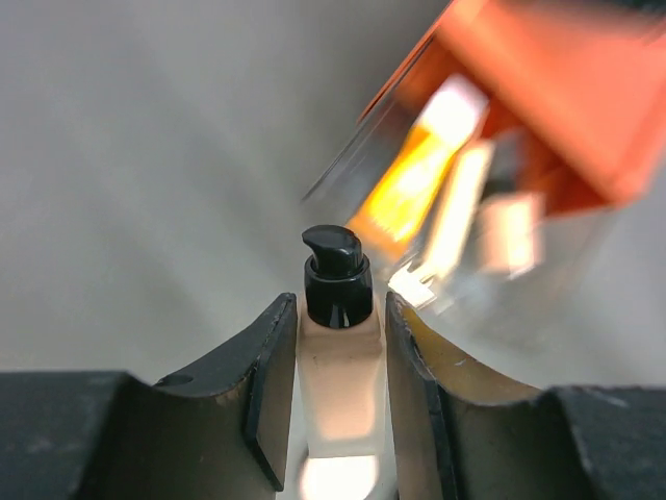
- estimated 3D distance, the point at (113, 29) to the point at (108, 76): 3.8 centimetres
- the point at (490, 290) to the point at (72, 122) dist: 38.2 centimetres
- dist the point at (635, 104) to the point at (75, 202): 39.6 centimetres
